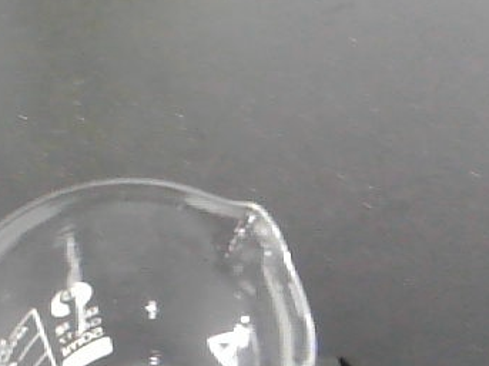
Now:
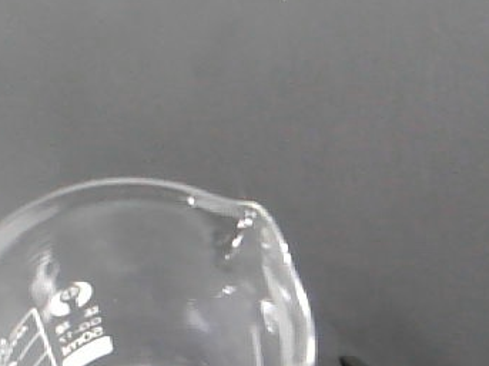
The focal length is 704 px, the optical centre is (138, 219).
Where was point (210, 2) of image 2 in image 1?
[460, 358]
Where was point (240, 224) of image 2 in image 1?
moved
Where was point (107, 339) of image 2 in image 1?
moved
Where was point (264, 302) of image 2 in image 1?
moved
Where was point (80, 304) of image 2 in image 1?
moved
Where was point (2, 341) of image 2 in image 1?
moved
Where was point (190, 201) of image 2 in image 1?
moved
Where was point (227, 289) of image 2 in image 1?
moved
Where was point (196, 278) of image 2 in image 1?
moved
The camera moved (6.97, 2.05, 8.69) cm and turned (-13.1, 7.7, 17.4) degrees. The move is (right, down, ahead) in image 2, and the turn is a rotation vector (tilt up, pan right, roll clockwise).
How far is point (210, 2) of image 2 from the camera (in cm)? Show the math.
Match in image 1: (460, 358)
Lens distortion: small
Without the rotation = (460, 358) rotated by (13.1, -7.7, -17.4) degrees = (353, 112)
Disparity in x = 353 - 210 = 143 px
Pixels from centre = 353 - 138 = 215 px
Depth = (focal length × move right - pixels from centre × move ahead) / disparity = (704 × 6.97 - 215 × 8.69) / 143 = (4906.88 - 1868.35) / 143 = 3038.53 / 143 = 21.2 cm
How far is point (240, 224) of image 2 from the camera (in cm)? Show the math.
Match in image 1: it moved, so can't triangulate
Depth ≈ 11.2 cm
